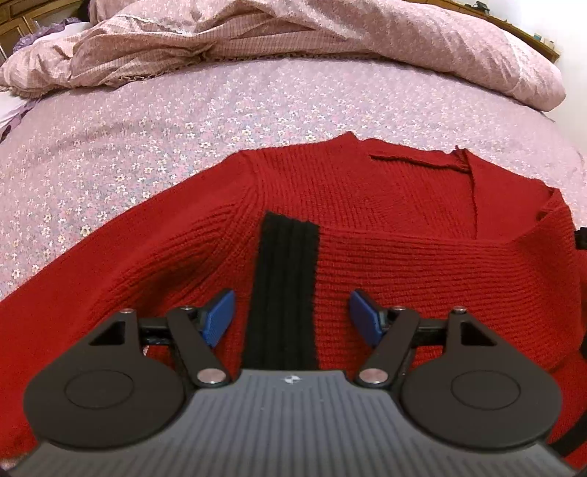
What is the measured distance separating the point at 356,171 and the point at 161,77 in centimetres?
42.0

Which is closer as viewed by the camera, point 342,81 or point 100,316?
point 100,316

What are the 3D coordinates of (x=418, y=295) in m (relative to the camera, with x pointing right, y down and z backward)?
(0.076, 0.040, -0.150)

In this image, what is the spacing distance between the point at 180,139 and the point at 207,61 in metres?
0.300

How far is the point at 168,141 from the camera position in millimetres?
273

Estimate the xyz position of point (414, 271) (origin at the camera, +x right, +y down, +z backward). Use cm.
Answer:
(7.5, 2.6, -15.7)

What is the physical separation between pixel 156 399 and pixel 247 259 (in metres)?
0.114

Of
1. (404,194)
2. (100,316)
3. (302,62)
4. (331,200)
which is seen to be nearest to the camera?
(100,316)

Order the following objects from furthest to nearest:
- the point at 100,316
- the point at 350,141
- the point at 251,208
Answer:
the point at 350,141 > the point at 251,208 > the point at 100,316

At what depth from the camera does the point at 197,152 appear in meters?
0.260

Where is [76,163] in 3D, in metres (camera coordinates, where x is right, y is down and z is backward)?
(-0.264, -0.082, -0.251)

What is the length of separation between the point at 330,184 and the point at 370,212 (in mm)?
40

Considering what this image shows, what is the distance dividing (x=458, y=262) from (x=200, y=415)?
0.565ft

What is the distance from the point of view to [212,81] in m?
0.387

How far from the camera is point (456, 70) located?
0.479m

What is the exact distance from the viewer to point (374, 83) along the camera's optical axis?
0.404 metres

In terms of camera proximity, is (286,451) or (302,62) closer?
(286,451)

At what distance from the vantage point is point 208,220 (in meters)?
0.158

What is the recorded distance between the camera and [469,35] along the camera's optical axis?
429 millimetres

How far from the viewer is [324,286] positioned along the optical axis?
5.93 inches

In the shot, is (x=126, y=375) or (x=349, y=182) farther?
(x=349, y=182)

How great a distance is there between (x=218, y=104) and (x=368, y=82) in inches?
9.95

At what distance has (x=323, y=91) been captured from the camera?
0.369 m
